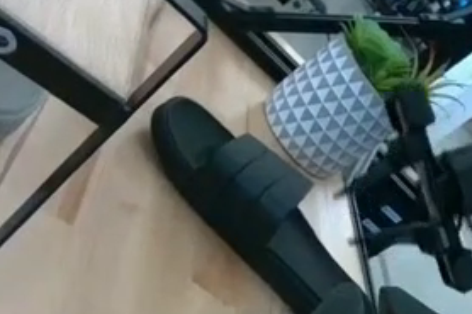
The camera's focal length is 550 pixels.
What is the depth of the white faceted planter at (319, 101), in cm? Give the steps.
Real span ≈ 11.8 cm
Edges: (297, 70), (359, 159)
Apparent span = √((359 − 297)² + (159 − 70)²) = 108 px
Depth = focal length × real span / apparent span = 550 × 11.8 / 108 = 60.1 cm
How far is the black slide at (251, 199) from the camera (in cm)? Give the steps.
Real span ≈ 7.4 cm
Edges: (217, 233), (287, 166)
Apparent span = √((287 − 217)² + (233 − 166)²) = 97 px
Depth = focal length × real span / apparent span = 550 × 7.4 / 97 = 42.0 cm
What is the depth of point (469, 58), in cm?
65.4
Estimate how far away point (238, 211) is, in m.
0.40
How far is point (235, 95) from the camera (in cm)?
57.7
